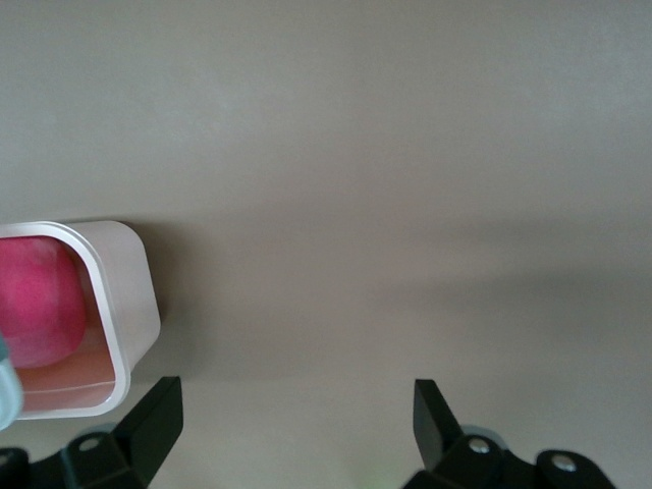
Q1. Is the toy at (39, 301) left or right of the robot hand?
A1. left

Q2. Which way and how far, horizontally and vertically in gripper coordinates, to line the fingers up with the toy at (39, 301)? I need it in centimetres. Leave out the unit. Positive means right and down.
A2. -31.6, 3.5

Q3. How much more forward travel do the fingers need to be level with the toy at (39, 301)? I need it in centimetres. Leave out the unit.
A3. 28.2

